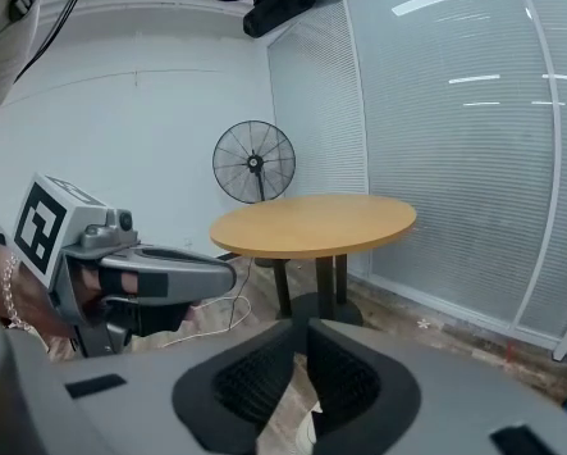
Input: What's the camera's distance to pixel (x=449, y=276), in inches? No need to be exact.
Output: approximately 36 inches
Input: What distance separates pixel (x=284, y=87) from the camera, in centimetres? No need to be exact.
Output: approximately 166 centimetres
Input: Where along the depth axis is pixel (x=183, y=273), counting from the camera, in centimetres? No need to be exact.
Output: approximately 14 centimetres
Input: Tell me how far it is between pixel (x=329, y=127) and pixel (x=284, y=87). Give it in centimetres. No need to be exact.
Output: approximately 73 centimetres
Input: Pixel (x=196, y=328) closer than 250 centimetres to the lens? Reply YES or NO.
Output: YES
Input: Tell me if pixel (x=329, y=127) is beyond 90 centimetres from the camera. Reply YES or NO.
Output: YES
